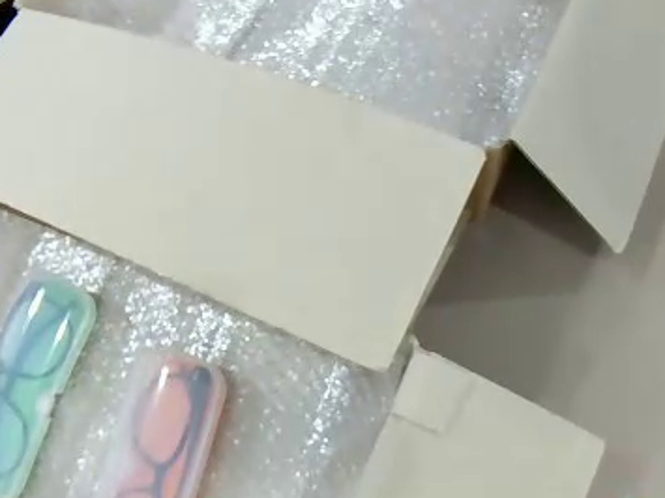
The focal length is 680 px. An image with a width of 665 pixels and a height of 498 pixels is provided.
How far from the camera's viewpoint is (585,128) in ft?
1.190

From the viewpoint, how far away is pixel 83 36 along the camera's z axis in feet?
1.362

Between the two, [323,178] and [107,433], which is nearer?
[323,178]

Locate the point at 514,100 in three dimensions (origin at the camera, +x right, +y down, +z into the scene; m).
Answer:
(0.122, -0.105, 0.450)

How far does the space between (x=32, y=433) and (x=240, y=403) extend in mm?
153

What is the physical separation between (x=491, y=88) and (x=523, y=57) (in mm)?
37

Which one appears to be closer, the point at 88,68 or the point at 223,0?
the point at 88,68

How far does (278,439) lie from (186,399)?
0.067 metres

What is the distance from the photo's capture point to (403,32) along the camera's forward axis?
0.486m

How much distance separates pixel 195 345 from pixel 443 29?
0.286m

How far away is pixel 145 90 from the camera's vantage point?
39.1 centimetres

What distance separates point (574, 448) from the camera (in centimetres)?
32.0

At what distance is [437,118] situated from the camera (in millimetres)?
459

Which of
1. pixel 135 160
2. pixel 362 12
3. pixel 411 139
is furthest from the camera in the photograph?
pixel 362 12

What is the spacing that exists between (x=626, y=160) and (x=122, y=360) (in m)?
0.351

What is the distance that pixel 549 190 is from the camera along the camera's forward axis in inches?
17.46

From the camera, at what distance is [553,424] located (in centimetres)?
32.2

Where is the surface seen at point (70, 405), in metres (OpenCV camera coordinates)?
(-0.184, 0.103, 0.440)

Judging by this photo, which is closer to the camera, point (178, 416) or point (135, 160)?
point (135, 160)

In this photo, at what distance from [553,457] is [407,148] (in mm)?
176

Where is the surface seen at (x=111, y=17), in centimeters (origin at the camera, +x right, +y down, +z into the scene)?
(-18.2, -19.2, 52.0)

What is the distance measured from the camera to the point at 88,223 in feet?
1.211

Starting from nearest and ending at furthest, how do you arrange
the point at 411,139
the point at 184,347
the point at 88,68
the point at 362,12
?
the point at 411,139 → the point at 88,68 → the point at 184,347 → the point at 362,12
